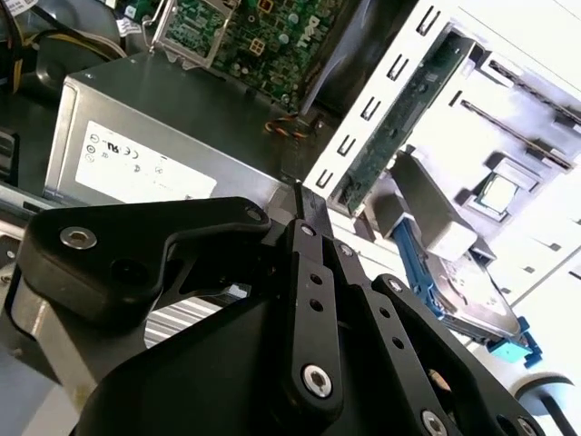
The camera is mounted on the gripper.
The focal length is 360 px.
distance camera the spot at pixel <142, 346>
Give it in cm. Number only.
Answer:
6.8
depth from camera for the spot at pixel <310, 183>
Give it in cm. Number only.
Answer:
20.1
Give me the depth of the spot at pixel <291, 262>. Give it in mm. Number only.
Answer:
96
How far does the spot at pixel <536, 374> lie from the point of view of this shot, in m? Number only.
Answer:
1.796
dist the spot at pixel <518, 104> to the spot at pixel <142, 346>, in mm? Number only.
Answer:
384
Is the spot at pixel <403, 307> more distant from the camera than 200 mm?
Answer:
No.
